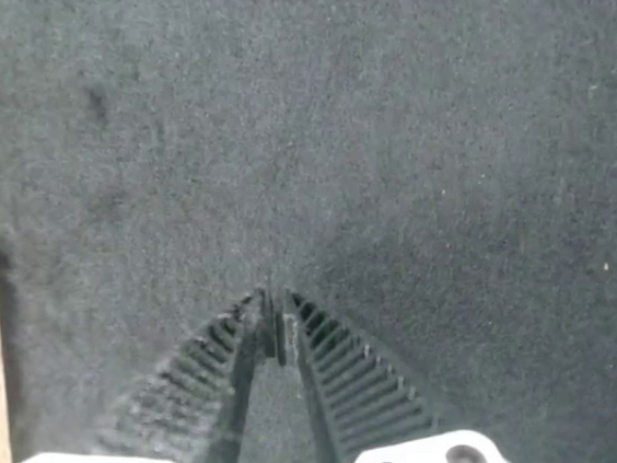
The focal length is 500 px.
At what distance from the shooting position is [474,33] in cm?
13.4

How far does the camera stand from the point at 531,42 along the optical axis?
13.4 centimetres

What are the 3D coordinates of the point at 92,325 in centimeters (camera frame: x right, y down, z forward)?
(-6.1, 2.6, 14.0)

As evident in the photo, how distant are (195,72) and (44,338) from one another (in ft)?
0.281

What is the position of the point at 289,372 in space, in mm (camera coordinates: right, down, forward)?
(-5, 38, 134)

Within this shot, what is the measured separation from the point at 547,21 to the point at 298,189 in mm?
81

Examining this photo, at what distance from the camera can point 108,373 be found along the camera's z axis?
0.462ft

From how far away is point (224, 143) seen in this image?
0.451 feet

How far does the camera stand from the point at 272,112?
0.137 m

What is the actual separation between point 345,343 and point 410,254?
0.041m

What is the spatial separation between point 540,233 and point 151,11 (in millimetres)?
122

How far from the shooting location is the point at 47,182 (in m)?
0.140

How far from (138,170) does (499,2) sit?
0.108 m

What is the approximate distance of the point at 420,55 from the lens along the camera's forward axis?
0.135 metres

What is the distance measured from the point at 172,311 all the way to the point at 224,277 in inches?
0.69

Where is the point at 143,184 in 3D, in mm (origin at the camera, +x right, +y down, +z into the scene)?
(-46, -13, 139)

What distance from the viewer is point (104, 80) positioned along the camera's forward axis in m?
0.138

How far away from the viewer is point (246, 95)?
0.137 meters
